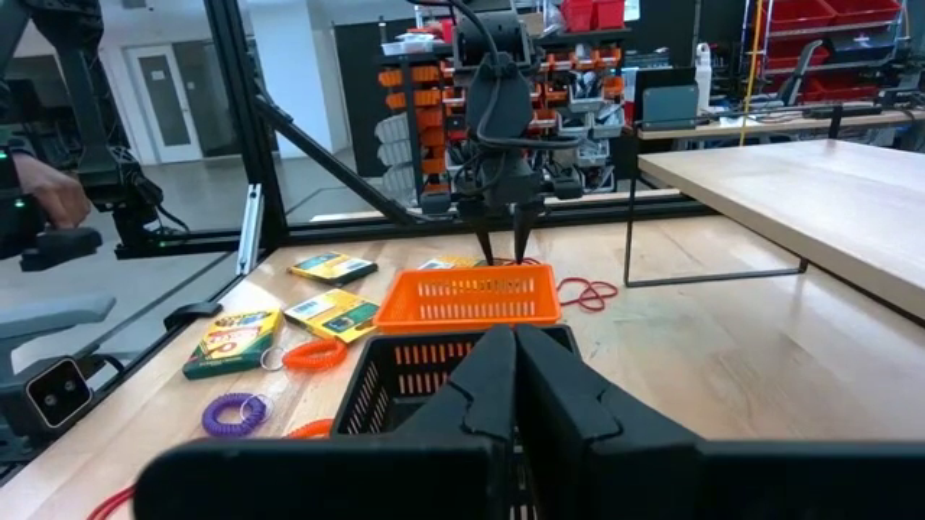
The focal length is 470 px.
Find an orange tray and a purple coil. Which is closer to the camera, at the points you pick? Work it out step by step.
Orange tray: at (441, 301), depth: about 47.3 cm
Purple coil: at (255, 405), depth: about 37.8 cm
Depths: 37.8 < 47.3
Closer to the camera: purple coil
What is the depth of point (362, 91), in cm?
337.1
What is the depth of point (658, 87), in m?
2.126
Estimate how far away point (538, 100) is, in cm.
243.2
